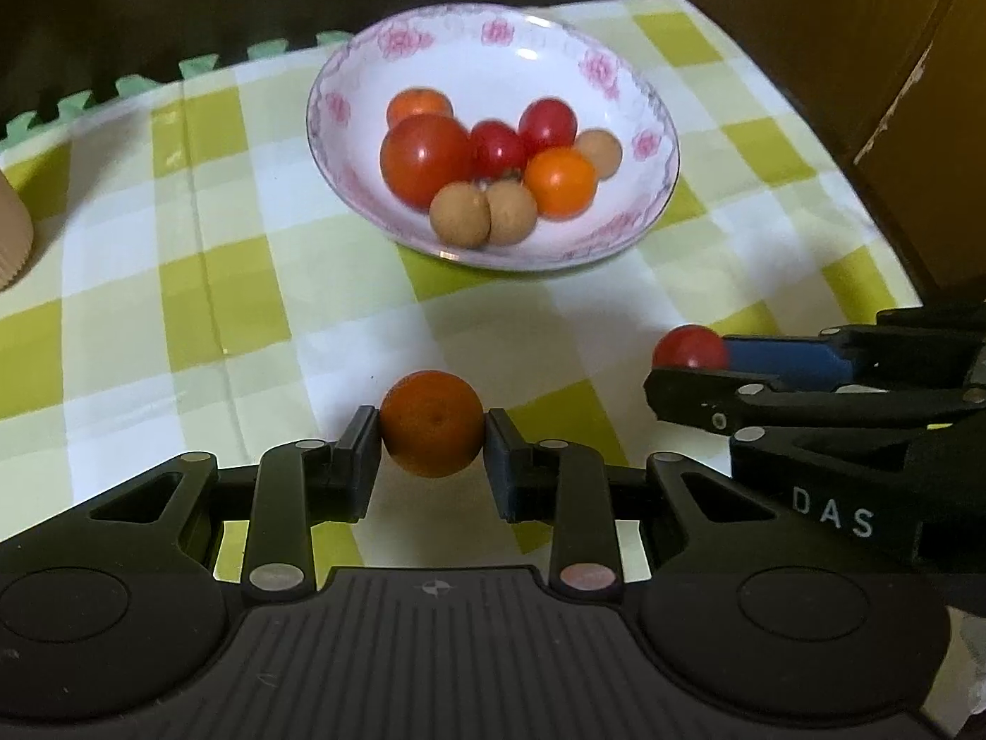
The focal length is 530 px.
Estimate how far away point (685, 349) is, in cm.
16.4
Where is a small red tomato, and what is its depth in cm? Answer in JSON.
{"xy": [548, 123], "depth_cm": 24.0}
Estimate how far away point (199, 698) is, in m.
0.038
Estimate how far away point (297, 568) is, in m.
0.063
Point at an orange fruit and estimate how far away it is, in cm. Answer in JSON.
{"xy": [430, 416], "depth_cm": 14.2}
